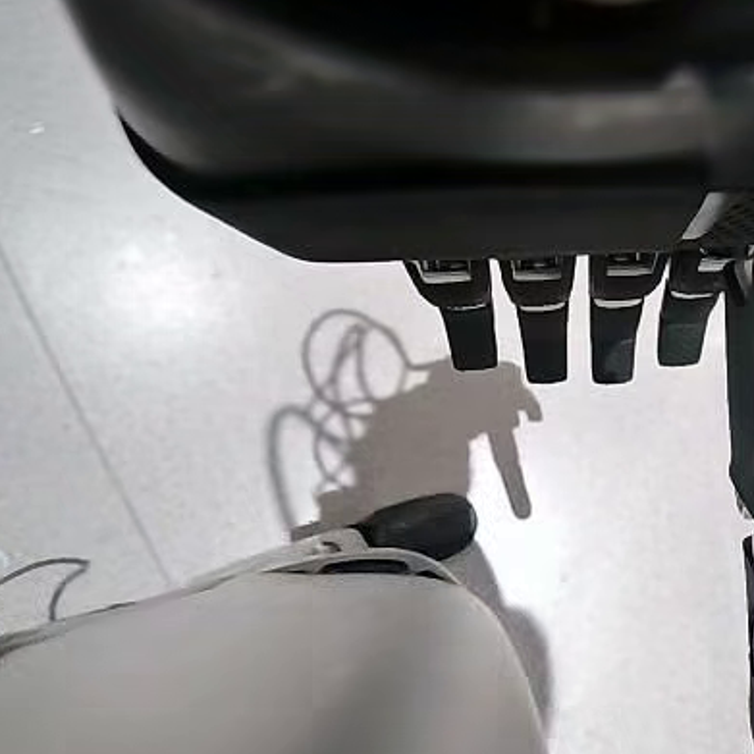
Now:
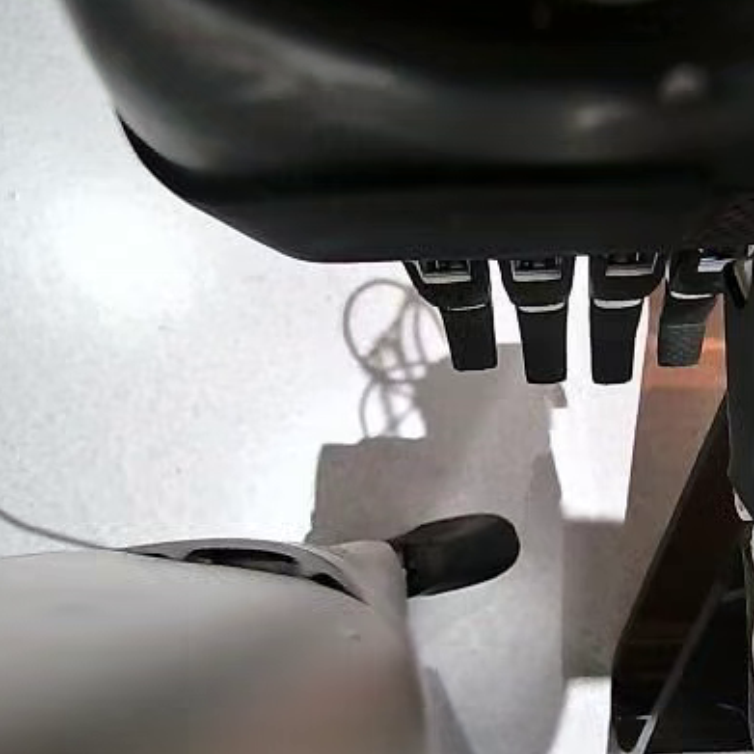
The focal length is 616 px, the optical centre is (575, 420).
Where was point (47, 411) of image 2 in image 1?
[259, 462]
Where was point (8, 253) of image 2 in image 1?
[221, 318]
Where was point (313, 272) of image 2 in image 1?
hidden
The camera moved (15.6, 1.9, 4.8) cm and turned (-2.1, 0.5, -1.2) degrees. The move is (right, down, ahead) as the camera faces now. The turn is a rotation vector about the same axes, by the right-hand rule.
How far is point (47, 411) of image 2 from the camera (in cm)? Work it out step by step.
In image 1: (259, 462)
Lens distortion: small
Without the rotation = (259, 462) rotated by (2.1, -0.5, 1.2) degrees = (252, 433)
Shift in x = 252 - 47 = 205 px
Pixels from centre = 252 - 575 = -323 px
Depth = (focal length * move right - pixels from centre * move ahead) / shift = (616 * 15.6 - (-323) * 4.8) / 205 = (9609.6 - (-1550.4)) / 205 = 11160 / 205 = 54.4 cm
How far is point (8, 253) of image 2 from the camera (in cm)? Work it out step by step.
In image 1: (221, 318)
Lens distortion: small
Without the rotation = (221, 318) rotated by (2.1, -0.5, 1.2) degrees = (214, 287)
Shift in x = 214 - 8 = 206 px
Pixels from centre = 214 - 575 = -361 px
Depth = (focal length * move right - pixels from centre * move ahead) / shift = (616 * 15.6 - (-361) * 4.8) / 206 = (9609.6 - (-1732.8)) / 206 = 11342.4 / 206 = 55.1 cm
